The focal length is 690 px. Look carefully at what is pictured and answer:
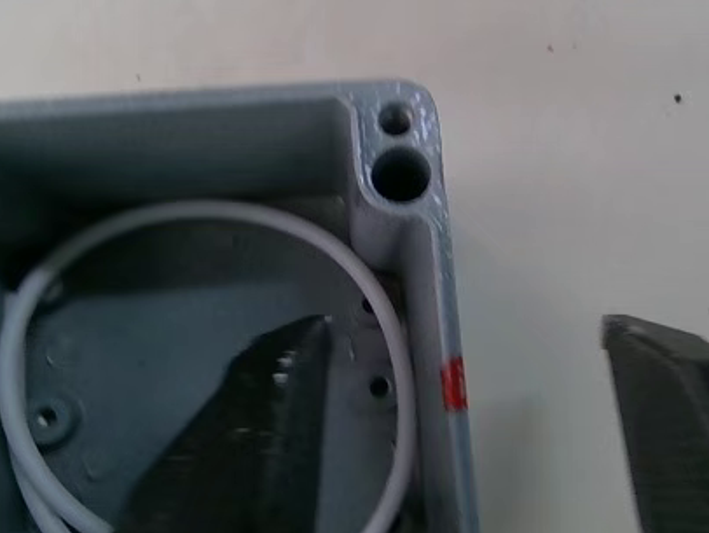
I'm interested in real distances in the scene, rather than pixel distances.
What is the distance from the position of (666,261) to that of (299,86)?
0.251 ft

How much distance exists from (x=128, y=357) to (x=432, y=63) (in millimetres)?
76

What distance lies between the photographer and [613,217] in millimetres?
124

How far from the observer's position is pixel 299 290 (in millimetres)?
114

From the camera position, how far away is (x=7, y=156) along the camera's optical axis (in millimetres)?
91

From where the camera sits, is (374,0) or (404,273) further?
(374,0)

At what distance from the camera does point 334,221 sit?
11.6 cm

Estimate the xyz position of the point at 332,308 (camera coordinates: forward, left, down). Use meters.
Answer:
(0.113, 0.003, 0.007)

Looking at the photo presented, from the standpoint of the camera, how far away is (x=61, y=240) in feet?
0.375

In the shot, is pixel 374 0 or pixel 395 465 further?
pixel 374 0

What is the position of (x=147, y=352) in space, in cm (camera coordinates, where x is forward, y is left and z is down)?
(11.3, 3.3, 1.4)

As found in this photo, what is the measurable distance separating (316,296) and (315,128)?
0.032 metres

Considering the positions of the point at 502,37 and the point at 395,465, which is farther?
the point at 502,37

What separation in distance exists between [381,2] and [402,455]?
86mm

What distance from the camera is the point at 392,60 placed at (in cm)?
13.1

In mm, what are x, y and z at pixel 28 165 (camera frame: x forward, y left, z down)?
(95, 43, -13)

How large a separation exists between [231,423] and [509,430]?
0.180ft

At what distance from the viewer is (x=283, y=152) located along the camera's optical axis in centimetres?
9.9

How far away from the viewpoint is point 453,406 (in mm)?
76

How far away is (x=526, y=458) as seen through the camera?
4.13 inches

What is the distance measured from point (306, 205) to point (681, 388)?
2.66 inches
